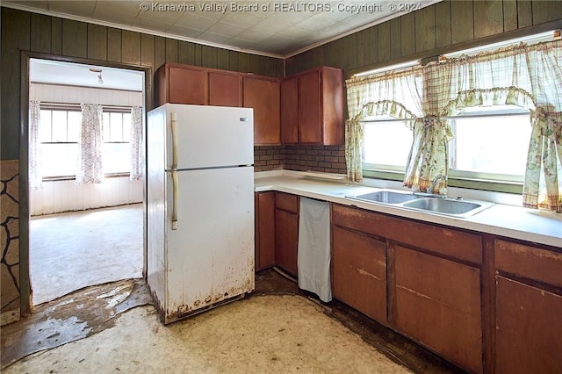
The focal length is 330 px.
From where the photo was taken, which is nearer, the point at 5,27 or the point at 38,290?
the point at 5,27

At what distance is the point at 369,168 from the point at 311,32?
1437mm

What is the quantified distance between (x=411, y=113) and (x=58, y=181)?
6369mm

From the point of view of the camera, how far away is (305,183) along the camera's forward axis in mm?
3398

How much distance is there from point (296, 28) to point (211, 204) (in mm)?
1837

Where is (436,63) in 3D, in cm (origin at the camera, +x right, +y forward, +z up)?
(117, 247, 92)

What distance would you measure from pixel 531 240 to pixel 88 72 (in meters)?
5.78

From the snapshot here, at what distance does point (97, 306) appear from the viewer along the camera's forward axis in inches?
107

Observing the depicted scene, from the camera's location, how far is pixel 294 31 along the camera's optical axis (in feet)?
10.4

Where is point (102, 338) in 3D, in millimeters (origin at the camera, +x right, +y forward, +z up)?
(-1230, 2270, -1043)

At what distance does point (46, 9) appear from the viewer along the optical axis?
2.59 meters

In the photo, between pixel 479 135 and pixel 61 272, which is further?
pixel 61 272

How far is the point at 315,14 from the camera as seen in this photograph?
109 inches

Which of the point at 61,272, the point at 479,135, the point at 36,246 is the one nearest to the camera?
the point at 479,135

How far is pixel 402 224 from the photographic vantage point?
211 centimetres

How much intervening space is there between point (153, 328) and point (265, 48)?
2.99 metres

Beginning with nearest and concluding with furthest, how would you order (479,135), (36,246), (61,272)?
(479,135) < (61,272) < (36,246)

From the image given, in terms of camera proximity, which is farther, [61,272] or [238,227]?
[61,272]

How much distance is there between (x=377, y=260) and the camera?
90.1 inches

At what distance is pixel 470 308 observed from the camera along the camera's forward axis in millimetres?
1801

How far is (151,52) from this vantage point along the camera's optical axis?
123 inches

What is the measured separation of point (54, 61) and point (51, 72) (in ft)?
10.1

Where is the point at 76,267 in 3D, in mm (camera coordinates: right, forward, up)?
(-2216, 3578, -872)
